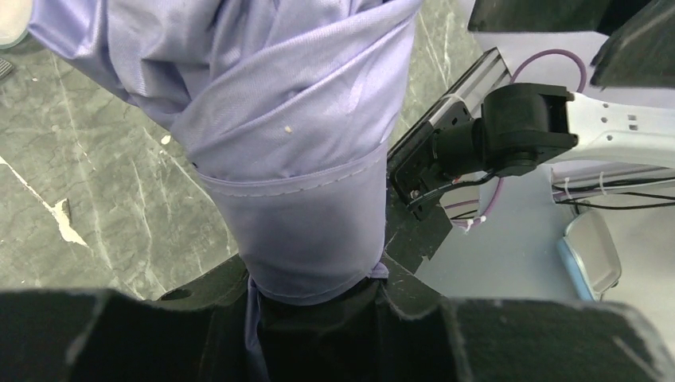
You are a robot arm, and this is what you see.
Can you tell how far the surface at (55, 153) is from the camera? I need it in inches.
8.5 inches.
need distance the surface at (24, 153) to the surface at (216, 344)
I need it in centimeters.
22.8 centimeters.
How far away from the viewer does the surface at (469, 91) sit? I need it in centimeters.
52.6 centimeters.
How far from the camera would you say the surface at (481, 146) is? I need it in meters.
0.374 meters.
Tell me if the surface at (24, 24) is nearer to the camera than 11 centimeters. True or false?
False.
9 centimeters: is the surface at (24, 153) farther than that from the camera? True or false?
True.
